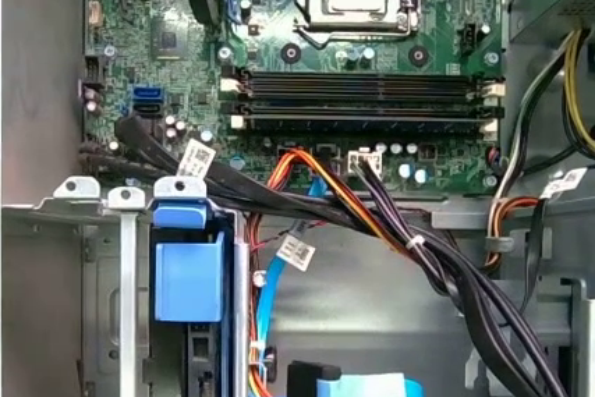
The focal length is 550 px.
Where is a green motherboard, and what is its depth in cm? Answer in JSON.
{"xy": [435, 55], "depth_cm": 32.5}
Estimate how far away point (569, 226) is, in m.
0.255
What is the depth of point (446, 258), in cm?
27.0
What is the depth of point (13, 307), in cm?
23.3
